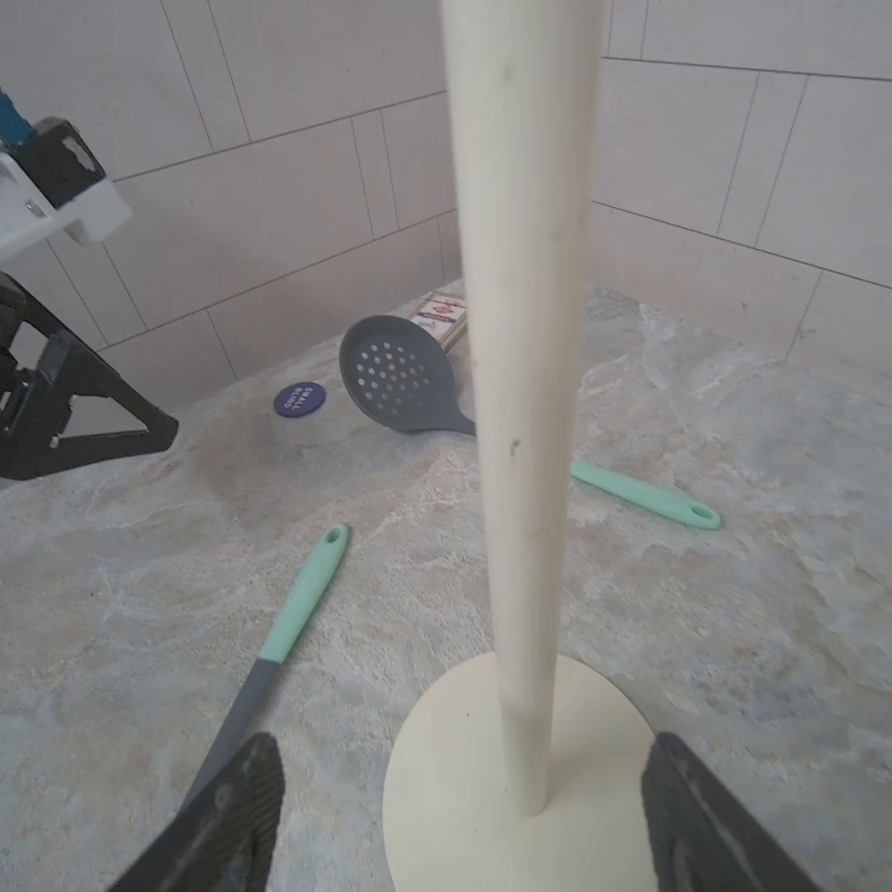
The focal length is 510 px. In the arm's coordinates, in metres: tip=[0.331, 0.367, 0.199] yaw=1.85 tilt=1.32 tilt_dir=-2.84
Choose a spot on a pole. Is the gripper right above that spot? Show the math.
Pole: at (521, 371)
Where the gripper would land: below the picture
Gap right in the picture ≈ 0.013 m
Gap up in the picture ≈ 0.033 m
Picture right, in the arm's axes = (cos(yaw), sin(yaw)) = (cos(1.85), sin(1.85)) = (-0.276, 0.961)
Picture up, in the arm's axes = (-sin(yaw), cos(yaw)) = (-0.961, -0.276)
Move = gap right * picture right + gap up * picture up = 0.013 * (-0.276, 0.961) + 0.033 * (-0.961, -0.276) = (-0.035, 0.003) m
Target = tip + move = (0.331, 0.367) + (-0.035, 0.003) = (0.296, 0.370) m
Distance to move = sqrt((-0.035)^2 + 0.003^2) = 0.035 m
Lined up (within 0.02 m)? 0.035 >= 0.02, so no
